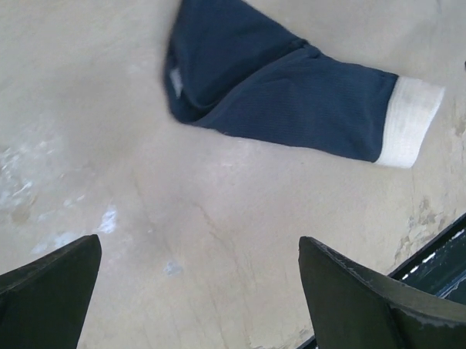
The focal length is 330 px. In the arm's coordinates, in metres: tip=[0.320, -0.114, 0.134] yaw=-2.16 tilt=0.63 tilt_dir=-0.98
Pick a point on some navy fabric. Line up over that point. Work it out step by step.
Navy fabric: at (266, 92)
Spot straight below the gripper: (162, 177)
Offset right in the picture ≈ 0.077 m
Offset up in the picture ≈ 0.067 m
Picture right, in the arm's axes = (cos(yaw), sin(yaw)) = (cos(-2.16), sin(-2.16)) = (-0.556, -0.831)
Picture up, in the arm's axes = (-sin(yaw), cos(yaw)) = (0.831, -0.556)
Move = offset right × picture right + offset up × picture up = 0.077 × (-0.556, -0.831) + 0.067 × (0.831, -0.556) = (0.013, -0.101) m
Target = tip + move = (0.320, -0.114) + (0.013, -0.101) = (0.333, -0.215) m
Length of the move = √(0.013² + (-0.101)²) = 0.102 m
Lined up before the move (within 0.02 m)? 0.102 ≥ 0.02, so no
